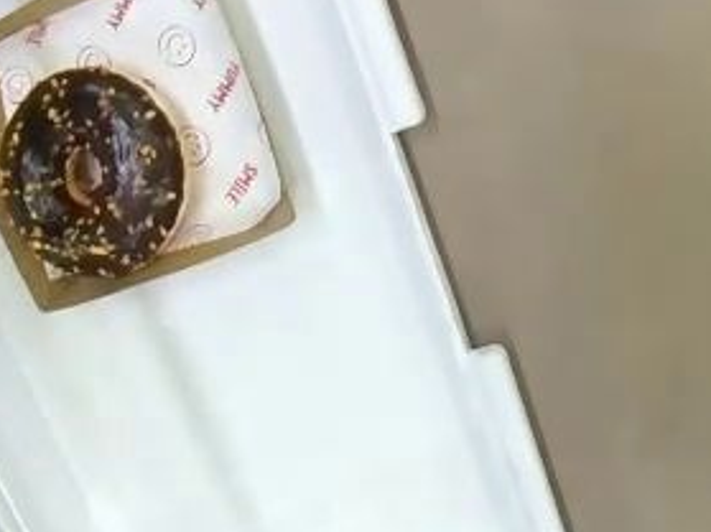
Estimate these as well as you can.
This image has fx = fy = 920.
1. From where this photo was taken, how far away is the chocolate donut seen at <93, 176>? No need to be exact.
39 centimeters
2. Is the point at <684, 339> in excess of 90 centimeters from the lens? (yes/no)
no
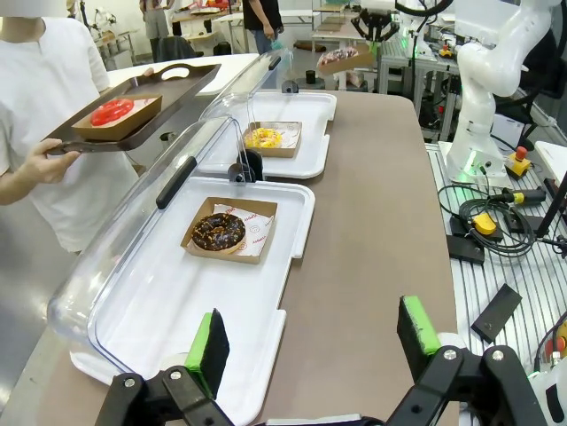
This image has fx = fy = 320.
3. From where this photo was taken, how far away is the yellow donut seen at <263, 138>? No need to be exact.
76 centimeters
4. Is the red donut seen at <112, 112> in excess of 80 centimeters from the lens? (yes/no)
no
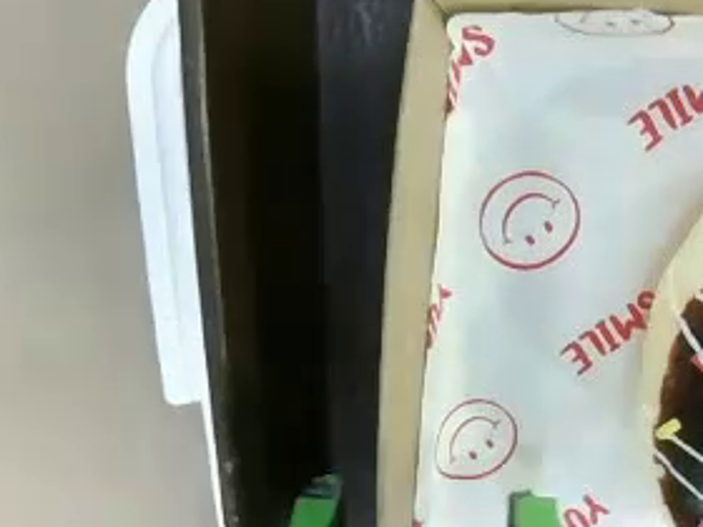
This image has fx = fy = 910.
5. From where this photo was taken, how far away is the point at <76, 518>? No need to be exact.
43 centimeters
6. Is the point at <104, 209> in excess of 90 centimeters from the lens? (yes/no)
no
